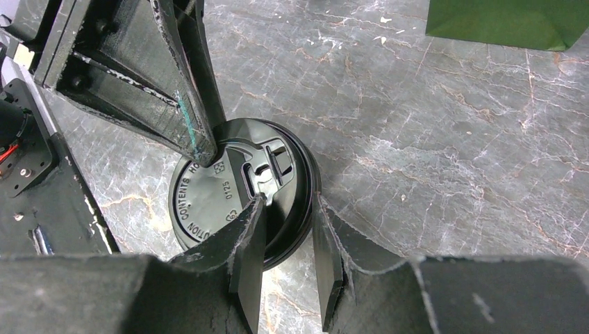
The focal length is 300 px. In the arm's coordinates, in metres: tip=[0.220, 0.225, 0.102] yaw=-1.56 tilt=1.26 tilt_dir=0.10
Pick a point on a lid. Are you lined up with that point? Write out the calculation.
Lid: at (209, 202)
Where the gripper would land if lowered vertically: (294, 205)
Gap right in the image ≈ -0.050 m
Gap up in the image ≈ 0.006 m
Image right, in the arm's axes = (cos(yaw), sin(yaw)) = (cos(-1.56), sin(-1.56)) = (0.011, -1.000)
Image up, in the arm's axes = (-sin(yaw), cos(yaw)) = (1.000, 0.011)
Move = gap right · image right + gap up · image up = -0.050 · (0.011, -1.000) + 0.006 · (1.000, 0.011) = (0.005, 0.050) m
New position = tip + move = (0.220, 0.225) + (0.005, 0.050) = (0.225, 0.275) m
Length of the move = √(0.005² + 0.050²) = 0.050 m
Lined up (within 0.02 m)? 0.050 ≥ 0.02, so no
